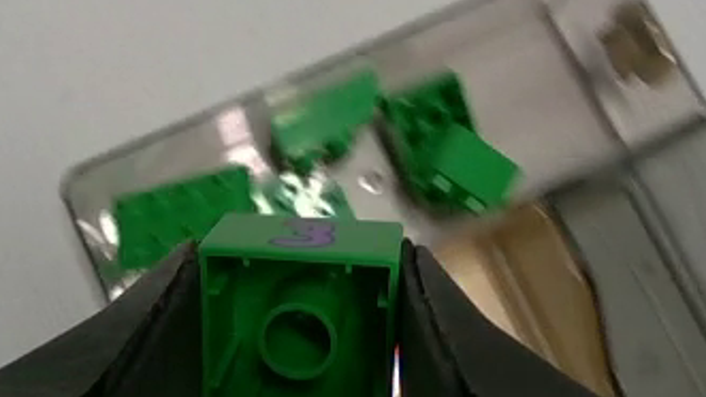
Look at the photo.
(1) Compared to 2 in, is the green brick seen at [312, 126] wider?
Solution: no
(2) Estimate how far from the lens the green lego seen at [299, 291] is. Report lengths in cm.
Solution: 13.0 cm or so.
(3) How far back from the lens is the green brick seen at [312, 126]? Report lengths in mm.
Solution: Maybe 328 mm.
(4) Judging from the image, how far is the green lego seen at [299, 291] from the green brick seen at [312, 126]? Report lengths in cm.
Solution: roughly 20.1 cm
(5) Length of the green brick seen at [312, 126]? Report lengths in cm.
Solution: Roughly 4.4 cm.
